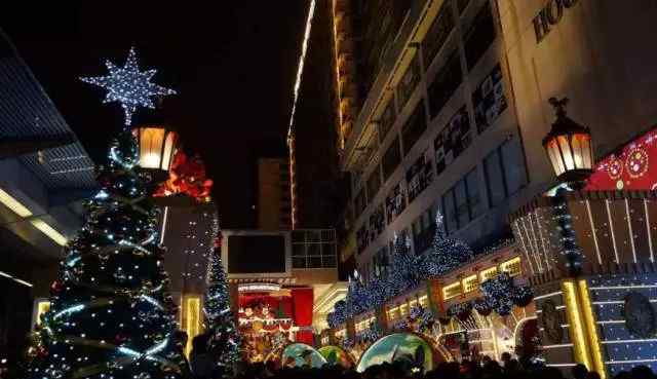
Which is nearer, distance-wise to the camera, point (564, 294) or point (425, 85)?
point (564, 294)

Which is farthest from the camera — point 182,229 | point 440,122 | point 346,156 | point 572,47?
point 346,156

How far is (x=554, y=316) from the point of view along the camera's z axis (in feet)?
25.2

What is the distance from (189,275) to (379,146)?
24494mm

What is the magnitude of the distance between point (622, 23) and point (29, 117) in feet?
39.4

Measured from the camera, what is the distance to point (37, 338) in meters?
7.04

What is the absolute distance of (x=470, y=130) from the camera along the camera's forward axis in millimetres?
22688

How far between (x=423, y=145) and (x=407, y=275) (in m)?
7.65

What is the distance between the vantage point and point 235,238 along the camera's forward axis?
4688 centimetres

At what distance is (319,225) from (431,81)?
131 feet

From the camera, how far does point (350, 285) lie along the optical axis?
1503 inches

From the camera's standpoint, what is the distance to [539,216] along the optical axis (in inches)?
309

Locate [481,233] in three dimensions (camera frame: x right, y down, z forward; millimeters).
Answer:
(5934, 1707, 21938)

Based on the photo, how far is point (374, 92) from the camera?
3738 centimetres

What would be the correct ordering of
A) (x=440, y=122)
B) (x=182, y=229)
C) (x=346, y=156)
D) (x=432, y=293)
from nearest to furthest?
(x=182, y=229) → (x=432, y=293) → (x=440, y=122) → (x=346, y=156)

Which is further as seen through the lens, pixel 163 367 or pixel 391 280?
pixel 391 280

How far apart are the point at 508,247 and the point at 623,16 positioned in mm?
6406

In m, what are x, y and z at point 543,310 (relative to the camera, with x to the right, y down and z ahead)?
(3.04, 1.71, 8.02)

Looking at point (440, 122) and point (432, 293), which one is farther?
point (440, 122)

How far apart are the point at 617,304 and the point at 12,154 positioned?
9.76 metres

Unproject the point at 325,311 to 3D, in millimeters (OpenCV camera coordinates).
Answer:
(-293, 13929, 64688)

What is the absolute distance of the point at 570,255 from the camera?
24.5 feet

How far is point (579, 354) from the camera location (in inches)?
284
